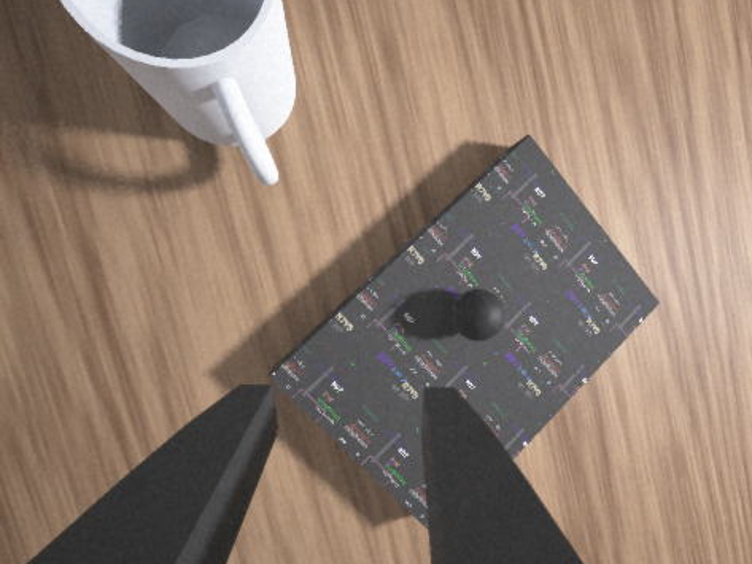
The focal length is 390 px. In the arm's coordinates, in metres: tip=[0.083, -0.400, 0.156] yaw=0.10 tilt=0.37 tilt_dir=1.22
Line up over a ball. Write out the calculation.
Ball: at (479, 315)
Where the gripper would land: (338, 332)
Offset right in the picture ≈ 0.072 m
Offset up in the picture ≈ 0.013 m
Picture right, in the arm's axes = (cos(yaw), sin(yaw)) = (cos(0.10), sin(0.10)) = (0.995, 0.100)
Picture up, in the arm's axes = (-sin(yaw), cos(yaw)) = (-0.100, 0.995)
Move = offset right × picture right + offset up × picture up = 0.072 × (0.995, 0.100) + 0.013 × (-0.100, 0.995) = (0.070, 0.020) m
Goal = tip + move = (0.083, -0.400) + (0.070, 0.020) = (0.153, -0.380) m
Distance to move = √(0.070² + 0.020²) = 0.073 m
Lined up before moving (within 0.02 m)? 0.073 ≥ 0.02, so no
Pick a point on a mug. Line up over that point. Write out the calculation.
Mug: at (193, 34)
Where the gripper would land: (338, 332)
Offset right in the picture ≈ -0.082 m
Offset up in the picture ≈ 0.166 m
Picture right, in the arm's axes = (cos(yaw), sin(yaw)) = (cos(0.10), sin(0.10)) = (0.995, 0.100)
Picture up, in the arm's axes = (-sin(yaw), cos(yaw)) = (-0.100, 0.995)
Move = offset right × picture right + offset up × picture up = -0.082 × (0.995, 0.100) + 0.166 × (-0.100, 0.995) = (-0.098, 0.157) m
Goal = tip + move = (0.083, -0.400) + (-0.098, 0.157) = (-0.015, -0.243) m
Distance to move = √((-0.098)² + 0.157²) = 0.185 m
Lined up before moving (within 0.02 m)? 0.185 ≥ 0.02, so no
